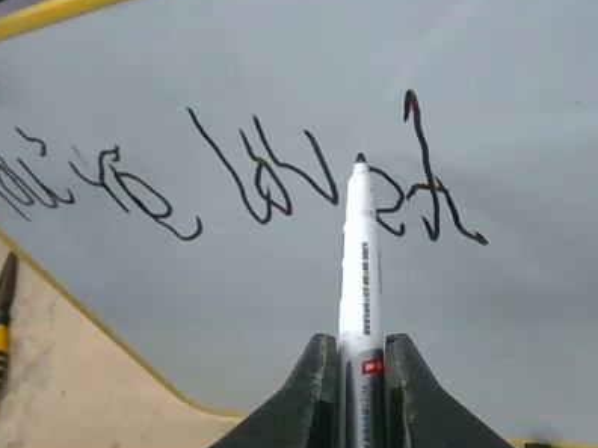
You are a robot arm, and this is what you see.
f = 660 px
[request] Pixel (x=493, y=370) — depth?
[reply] Around 11.2 inches.
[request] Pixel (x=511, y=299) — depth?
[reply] Around 9.5 inches.
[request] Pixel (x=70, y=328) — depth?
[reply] Around 23.4 inches.
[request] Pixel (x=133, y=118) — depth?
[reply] Around 9.6 inches.
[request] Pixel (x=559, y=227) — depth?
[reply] Around 8.1 inches.
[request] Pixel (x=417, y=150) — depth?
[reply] Around 8.1 inches.
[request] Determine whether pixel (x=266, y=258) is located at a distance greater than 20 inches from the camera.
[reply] No.
